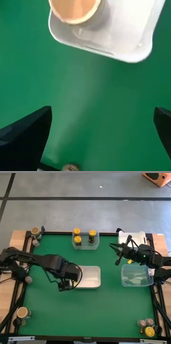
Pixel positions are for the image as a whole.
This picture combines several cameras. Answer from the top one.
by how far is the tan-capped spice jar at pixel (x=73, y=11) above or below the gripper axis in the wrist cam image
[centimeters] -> 8 centimetres up
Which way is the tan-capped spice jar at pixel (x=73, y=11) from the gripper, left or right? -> left
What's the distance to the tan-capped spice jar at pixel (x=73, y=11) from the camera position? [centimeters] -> 16 centimetres
